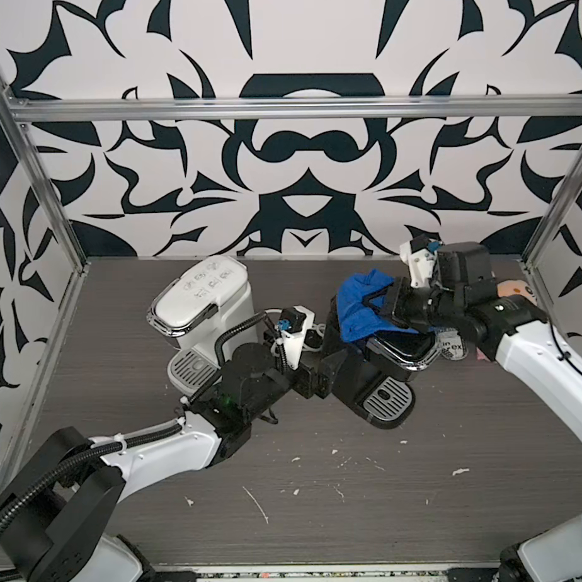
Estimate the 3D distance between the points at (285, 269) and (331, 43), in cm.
54.5
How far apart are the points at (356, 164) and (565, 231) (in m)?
0.536
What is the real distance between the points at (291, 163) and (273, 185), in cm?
7.4
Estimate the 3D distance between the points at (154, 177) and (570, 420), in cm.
92.5
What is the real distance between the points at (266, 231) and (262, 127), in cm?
27.7
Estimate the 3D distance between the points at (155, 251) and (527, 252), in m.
0.972
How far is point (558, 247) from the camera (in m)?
1.163
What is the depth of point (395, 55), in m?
0.875
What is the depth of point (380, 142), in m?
1.023
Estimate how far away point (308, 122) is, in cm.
98.4
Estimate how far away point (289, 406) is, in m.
0.966
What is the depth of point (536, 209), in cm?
115.2
